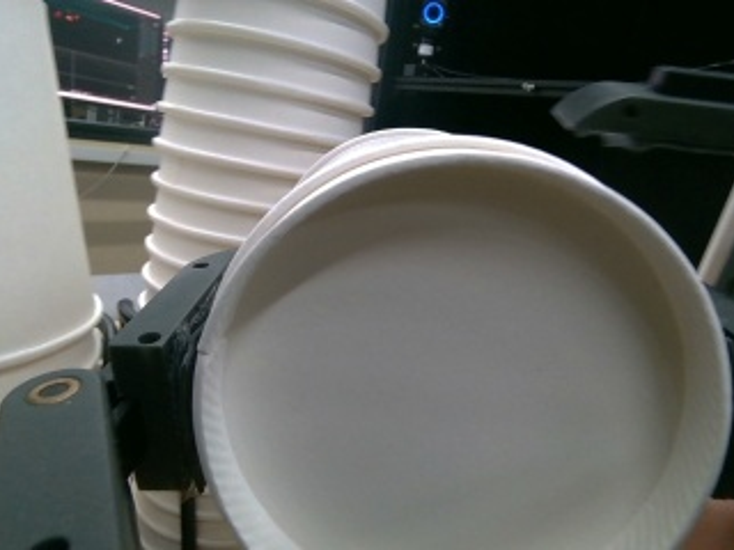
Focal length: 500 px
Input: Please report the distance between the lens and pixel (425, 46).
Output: 136.8 cm
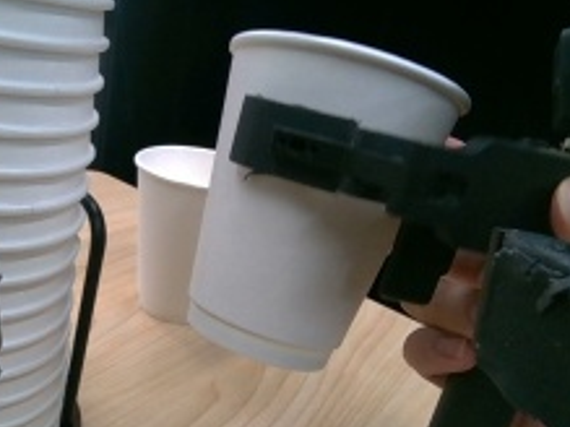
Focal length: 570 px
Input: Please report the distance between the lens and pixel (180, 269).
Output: 37.5 cm
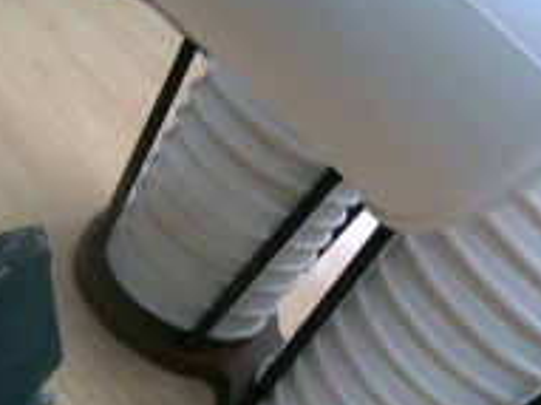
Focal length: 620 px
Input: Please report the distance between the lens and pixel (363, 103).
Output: 11.1 cm
